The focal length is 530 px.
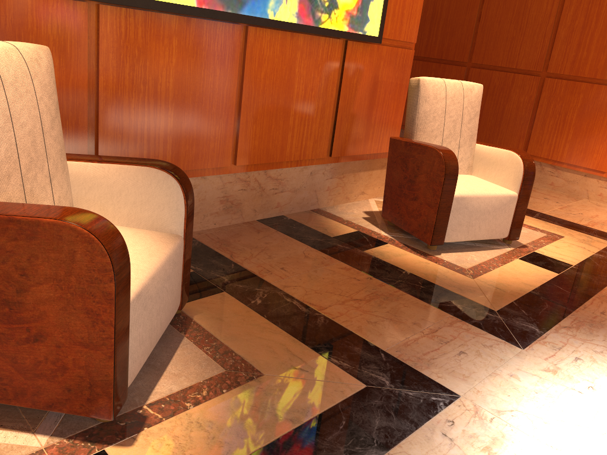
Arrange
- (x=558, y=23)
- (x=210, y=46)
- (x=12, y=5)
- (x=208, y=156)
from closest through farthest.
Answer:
(x=12, y=5), (x=210, y=46), (x=208, y=156), (x=558, y=23)

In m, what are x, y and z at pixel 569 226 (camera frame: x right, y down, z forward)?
(2.02, 0.15, 3.99)

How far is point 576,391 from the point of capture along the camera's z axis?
1.89 metres

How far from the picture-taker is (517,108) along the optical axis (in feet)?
17.3

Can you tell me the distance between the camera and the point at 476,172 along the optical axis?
3.54m

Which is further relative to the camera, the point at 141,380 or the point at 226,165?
the point at 226,165

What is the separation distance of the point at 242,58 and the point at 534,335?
1.96 metres

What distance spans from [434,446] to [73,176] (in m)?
1.49

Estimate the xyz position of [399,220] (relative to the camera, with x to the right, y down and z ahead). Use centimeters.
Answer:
(60, 9, 330)

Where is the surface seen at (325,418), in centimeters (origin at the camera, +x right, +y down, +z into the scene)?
(7, 64, 159)

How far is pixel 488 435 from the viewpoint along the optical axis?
161 cm

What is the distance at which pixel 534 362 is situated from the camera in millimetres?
2048

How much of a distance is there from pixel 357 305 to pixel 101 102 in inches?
56.7

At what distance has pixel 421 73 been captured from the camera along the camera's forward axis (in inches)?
236

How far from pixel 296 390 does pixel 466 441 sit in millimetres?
538

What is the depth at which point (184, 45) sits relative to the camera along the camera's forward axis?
2.51 meters

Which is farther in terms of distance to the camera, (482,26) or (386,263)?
(482,26)

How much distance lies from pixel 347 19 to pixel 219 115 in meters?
1.02

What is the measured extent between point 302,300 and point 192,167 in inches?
37.5

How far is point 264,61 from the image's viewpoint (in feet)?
9.43

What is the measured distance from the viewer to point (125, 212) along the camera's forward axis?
190 cm

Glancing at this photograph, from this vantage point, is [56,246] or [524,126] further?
[524,126]

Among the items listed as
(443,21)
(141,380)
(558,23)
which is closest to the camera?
(141,380)
